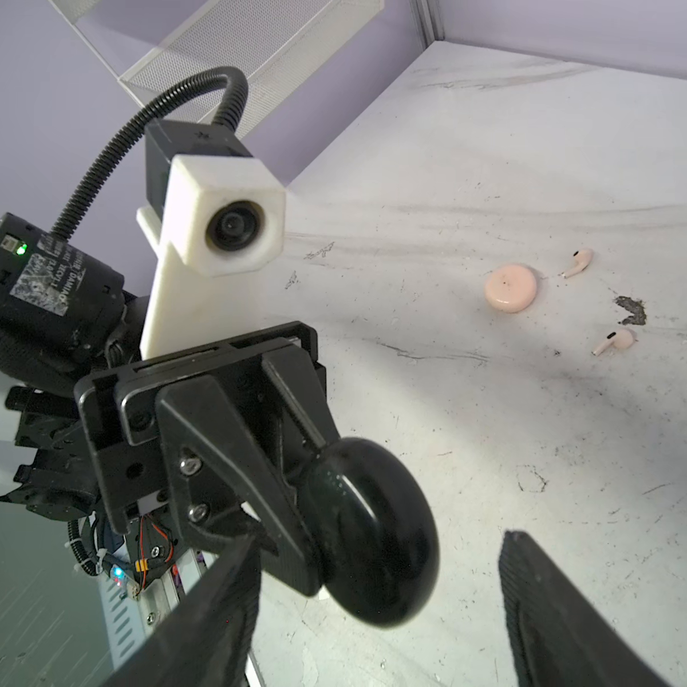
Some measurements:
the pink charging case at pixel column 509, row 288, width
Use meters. About 0.050 meters.
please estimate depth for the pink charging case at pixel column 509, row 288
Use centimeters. 37.8 centimeters, roughly.
